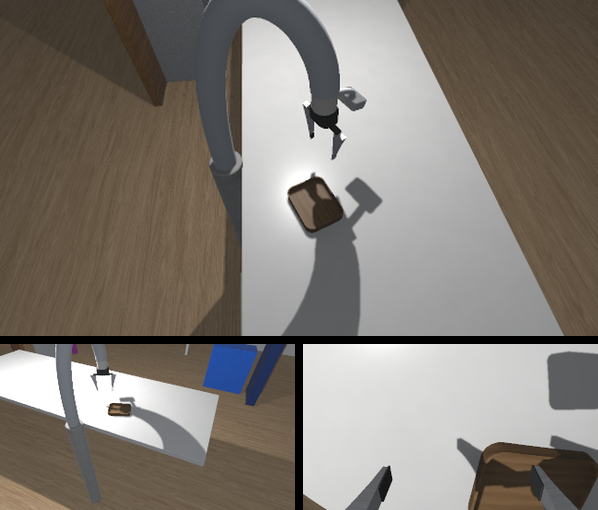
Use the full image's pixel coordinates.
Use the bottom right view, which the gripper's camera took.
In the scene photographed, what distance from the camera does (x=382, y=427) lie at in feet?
0.724

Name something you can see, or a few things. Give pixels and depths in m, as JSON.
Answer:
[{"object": "tray", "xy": [514, 490], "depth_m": 0.239}]

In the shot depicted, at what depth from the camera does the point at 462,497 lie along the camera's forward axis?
0.249 m

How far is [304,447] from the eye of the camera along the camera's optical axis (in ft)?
0.782

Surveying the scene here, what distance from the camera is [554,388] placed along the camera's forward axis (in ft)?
0.646

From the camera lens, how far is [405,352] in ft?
0.629

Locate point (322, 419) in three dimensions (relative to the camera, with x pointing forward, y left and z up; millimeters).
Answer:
(222, 138, 4)

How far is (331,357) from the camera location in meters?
0.196

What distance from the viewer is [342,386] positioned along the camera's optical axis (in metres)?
0.207

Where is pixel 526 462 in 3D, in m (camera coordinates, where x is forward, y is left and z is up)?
(0.225, -0.077, -0.038)

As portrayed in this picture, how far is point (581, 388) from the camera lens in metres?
0.195
